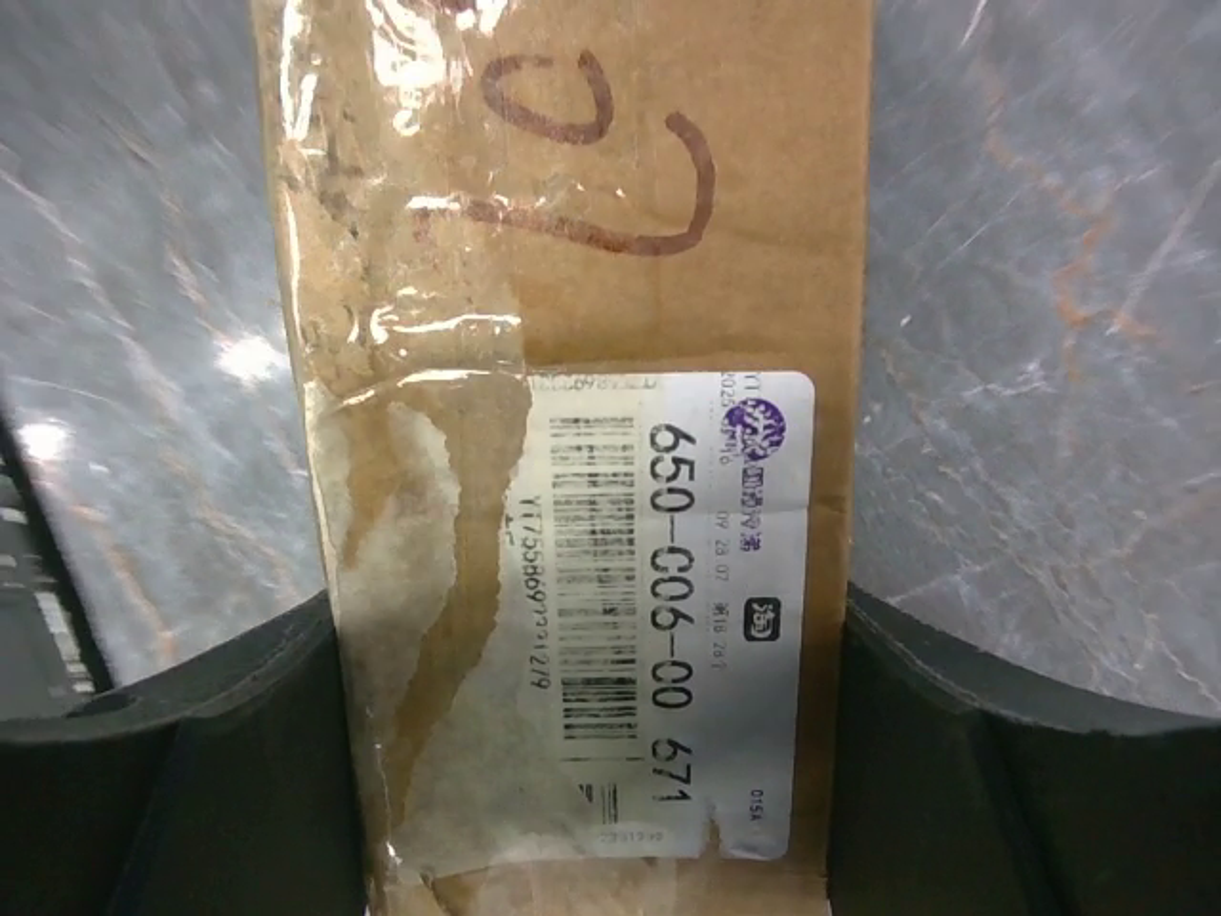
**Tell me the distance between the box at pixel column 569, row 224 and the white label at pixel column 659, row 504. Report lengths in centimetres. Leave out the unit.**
3.6

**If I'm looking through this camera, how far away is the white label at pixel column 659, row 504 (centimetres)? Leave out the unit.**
9.5

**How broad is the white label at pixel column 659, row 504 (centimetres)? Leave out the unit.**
3.9

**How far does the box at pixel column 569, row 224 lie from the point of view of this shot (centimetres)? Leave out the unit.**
8.9

